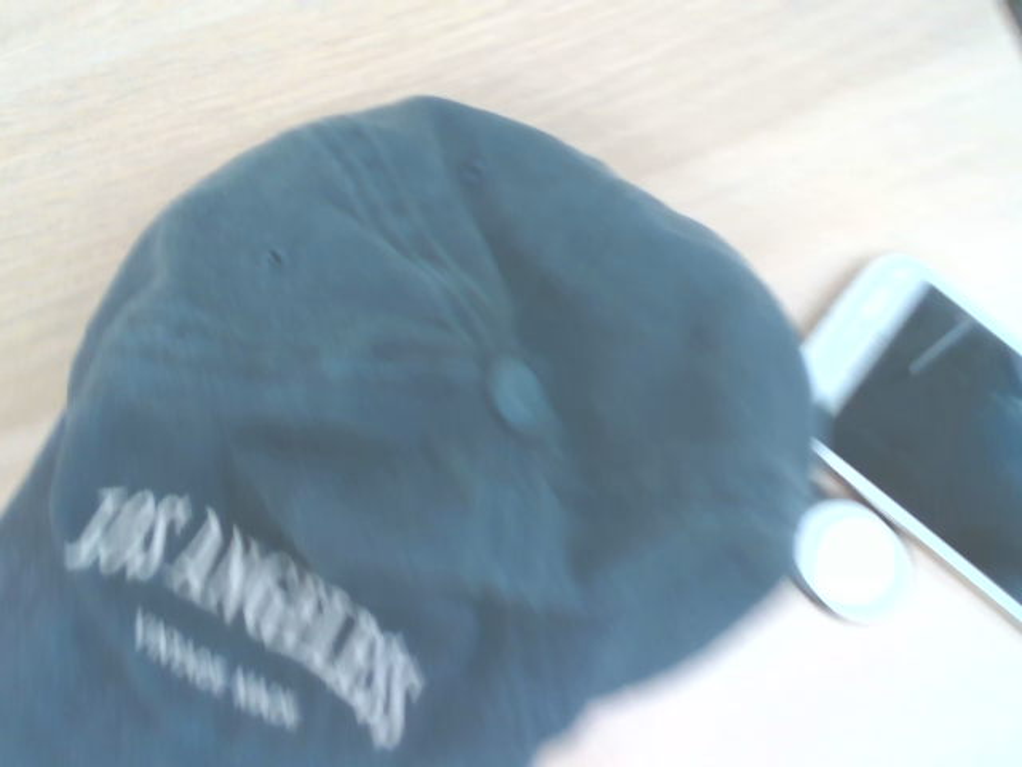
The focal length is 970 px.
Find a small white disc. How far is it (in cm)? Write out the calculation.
Position in the image: (851, 563)
Endpoints: (819, 603), (880, 519)
Span in pixels = √((880 − 819)² + (603 − 519)²) = 104 px
Actual span ≈ 3.3 cm
Distance = focal length × actual span ÷ span in pixels = 970 × 3.3 ÷ 104 = 30.8 cm
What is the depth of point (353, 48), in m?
0.329
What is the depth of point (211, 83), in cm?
32.7
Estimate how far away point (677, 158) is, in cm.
32.6
